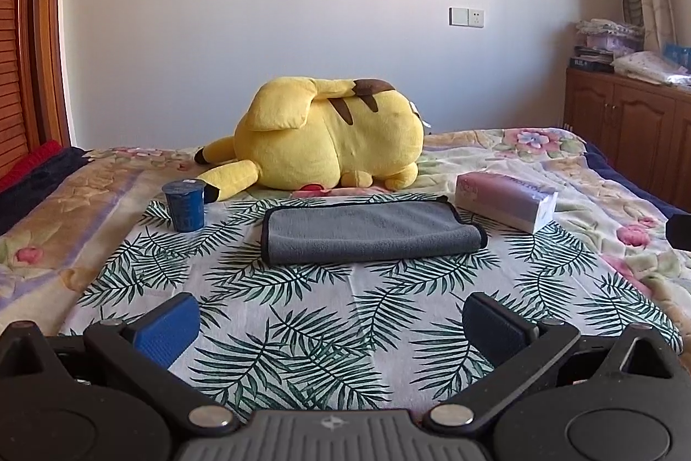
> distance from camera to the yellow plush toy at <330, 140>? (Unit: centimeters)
80.7 cm
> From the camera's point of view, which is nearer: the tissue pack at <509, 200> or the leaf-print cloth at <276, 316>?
the leaf-print cloth
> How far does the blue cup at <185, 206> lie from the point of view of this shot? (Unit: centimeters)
58.0 cm
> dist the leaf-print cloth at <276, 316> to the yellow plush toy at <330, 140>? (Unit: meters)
0.466 m
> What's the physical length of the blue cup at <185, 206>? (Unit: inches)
3.2 in
